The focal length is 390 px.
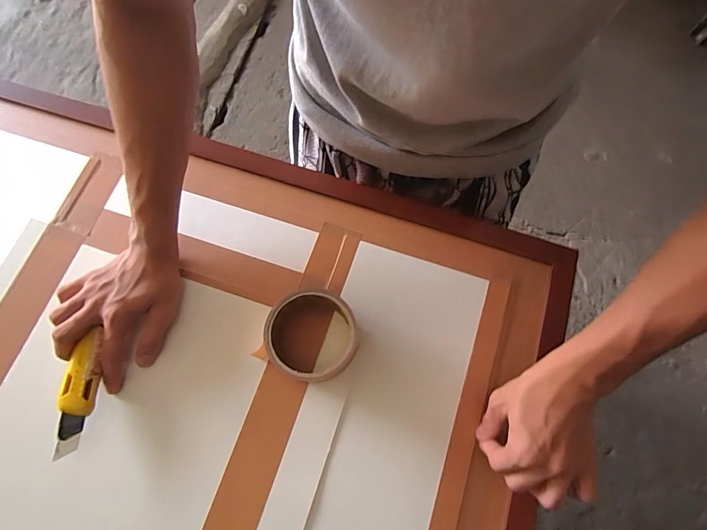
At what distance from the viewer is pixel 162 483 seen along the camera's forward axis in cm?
38.6

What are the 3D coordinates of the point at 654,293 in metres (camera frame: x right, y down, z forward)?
(0.216, 0.021, 0.280)

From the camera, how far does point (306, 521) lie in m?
0.37

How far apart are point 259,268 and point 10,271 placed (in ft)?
0.92

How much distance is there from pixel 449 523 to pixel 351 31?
1.467 ft

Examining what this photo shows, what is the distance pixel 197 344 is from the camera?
0.42m

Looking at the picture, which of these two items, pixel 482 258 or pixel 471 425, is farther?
pixel 482 258

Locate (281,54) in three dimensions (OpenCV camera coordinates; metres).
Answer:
(-0.296, -0.867, 1.622)

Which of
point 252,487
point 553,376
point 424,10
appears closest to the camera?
point 424,10

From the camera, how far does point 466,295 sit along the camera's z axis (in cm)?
44.2

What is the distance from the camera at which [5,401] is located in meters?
0.41

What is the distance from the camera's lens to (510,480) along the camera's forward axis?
0.34m

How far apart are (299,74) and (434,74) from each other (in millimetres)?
211

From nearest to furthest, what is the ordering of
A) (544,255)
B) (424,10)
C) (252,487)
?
1. (424,10)
2. (252,487)
3. (544,255)

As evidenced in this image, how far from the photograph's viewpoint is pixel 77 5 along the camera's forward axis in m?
1.68

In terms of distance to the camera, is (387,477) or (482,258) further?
(482,258)

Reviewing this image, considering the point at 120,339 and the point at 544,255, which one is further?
the point at 544,255

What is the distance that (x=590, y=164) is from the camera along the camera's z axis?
1.47 m

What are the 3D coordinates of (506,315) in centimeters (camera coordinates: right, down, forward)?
(16.9, 5.6, 43.1)

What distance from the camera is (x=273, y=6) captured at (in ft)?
5.47

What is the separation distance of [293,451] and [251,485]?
4.9 centimetres

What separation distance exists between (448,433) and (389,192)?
0.921ft

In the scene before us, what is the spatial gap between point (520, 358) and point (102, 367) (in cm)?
42.9
